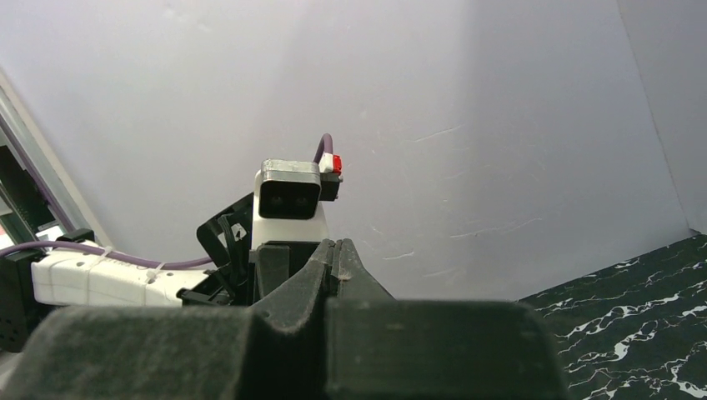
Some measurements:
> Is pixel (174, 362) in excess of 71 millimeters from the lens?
Nope.
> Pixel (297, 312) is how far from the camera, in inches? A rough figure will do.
3 inches.
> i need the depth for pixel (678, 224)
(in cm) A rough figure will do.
61 centimeters.
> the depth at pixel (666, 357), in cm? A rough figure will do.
41 centimeters.
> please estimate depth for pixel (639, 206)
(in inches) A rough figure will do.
24 inches.
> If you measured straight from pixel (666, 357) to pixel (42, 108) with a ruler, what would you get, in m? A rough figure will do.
1.06 meters.
